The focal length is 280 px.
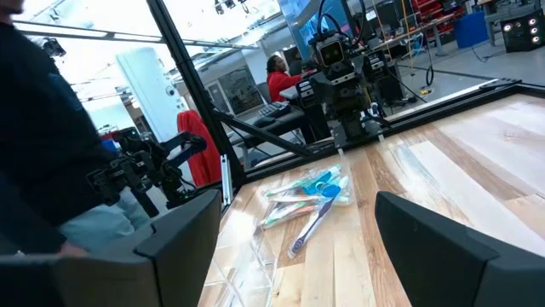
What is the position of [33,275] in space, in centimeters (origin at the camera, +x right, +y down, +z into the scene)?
(-3.0, 1.5, 3.5)

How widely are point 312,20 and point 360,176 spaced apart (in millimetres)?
957

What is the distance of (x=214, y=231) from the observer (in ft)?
0.32

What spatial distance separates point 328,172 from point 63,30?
139.27 inches

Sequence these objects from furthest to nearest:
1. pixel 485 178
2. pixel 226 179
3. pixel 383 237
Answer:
1. pixel 226 179
2. pixel 485 178
3. pixel 383 237

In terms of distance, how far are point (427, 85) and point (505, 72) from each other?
0.97 meters

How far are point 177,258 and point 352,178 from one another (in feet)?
1.79

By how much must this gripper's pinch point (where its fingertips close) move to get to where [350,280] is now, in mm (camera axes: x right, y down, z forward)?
(83, 133, 222)

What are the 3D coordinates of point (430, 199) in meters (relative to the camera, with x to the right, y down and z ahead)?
(0.234, 0.068, 0.408)

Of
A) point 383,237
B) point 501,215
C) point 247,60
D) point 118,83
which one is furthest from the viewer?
point 247,60

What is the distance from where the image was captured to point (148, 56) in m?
4.38

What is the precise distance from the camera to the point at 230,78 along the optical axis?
17.338ft

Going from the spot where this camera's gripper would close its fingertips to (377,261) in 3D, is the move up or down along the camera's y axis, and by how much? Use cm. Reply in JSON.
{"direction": "down", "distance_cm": 11.4}

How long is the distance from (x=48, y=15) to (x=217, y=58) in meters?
2.49

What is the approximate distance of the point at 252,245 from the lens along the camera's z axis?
0.49 meters

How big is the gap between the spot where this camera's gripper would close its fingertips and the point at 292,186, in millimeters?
535

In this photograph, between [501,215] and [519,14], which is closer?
[501,215]

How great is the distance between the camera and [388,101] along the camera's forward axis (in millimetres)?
4019

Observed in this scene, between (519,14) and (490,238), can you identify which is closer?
(490,238)

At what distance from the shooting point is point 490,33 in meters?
4.91

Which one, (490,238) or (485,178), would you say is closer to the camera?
(490,238)

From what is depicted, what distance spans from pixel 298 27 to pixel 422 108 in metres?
0.94

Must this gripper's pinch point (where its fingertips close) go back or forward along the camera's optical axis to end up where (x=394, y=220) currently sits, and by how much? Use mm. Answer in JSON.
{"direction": "back", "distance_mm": 18}

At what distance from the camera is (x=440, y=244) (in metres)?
0.07

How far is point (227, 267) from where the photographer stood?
0.46 meters

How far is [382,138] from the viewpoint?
70.7 centimetres

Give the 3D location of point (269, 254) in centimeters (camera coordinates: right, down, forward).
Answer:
(-0.5, 16.3, 44.8)
